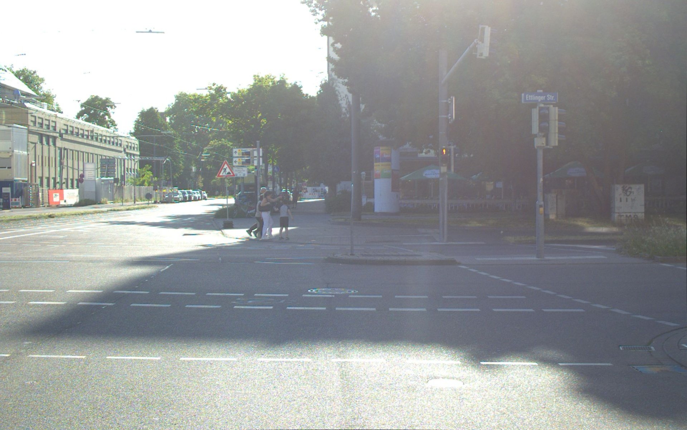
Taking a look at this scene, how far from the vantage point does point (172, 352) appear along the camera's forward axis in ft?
39.3

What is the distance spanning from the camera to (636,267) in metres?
23.2

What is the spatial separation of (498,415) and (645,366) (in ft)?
10.6

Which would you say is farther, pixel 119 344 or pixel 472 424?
pixel 119 344

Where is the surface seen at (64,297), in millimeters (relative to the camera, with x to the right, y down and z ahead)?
(-3922, 1220, 17366)

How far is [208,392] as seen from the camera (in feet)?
31.4

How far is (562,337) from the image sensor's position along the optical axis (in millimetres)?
13768

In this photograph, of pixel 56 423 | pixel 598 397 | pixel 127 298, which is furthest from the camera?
pixel 127 298

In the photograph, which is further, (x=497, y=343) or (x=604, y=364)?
(x=497, y=343)

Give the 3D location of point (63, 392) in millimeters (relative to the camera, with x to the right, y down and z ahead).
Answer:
(-2153, 1400, 9486)

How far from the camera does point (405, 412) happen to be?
8942 millimetres

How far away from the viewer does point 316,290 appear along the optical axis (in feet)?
62.9

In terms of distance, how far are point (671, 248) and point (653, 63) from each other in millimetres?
18330

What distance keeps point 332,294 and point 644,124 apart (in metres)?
29.5

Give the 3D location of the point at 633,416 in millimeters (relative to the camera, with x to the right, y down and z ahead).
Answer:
(2135, 1490, 8957)

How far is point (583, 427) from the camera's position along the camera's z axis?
8419mm

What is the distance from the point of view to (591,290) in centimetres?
1927

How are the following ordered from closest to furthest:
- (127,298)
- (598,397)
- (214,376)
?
(598,397) < (214,376) < (127,298)

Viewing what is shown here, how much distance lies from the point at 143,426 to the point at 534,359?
16.1ft

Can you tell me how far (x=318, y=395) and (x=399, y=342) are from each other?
11.6 feet

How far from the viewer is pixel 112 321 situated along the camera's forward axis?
14.5m

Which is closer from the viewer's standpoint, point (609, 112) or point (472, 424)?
point (472, 424)

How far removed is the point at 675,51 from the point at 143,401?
36106 mm
